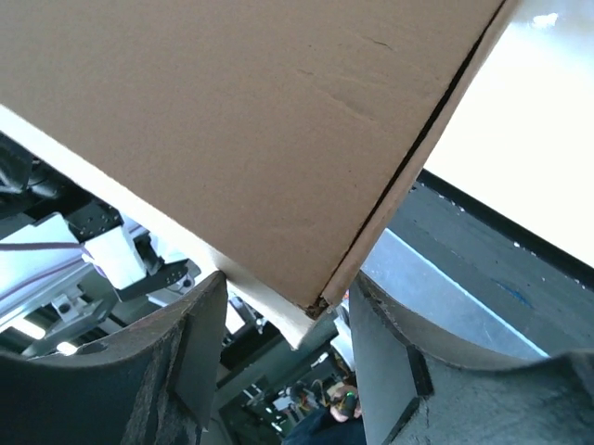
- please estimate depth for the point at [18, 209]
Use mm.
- 356mm
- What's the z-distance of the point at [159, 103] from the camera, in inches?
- 4.6in
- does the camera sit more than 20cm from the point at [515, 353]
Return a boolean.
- True
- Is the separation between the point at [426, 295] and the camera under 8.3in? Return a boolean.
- False
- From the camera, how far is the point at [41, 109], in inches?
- 4.7in
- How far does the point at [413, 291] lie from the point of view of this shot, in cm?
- 52.7cm
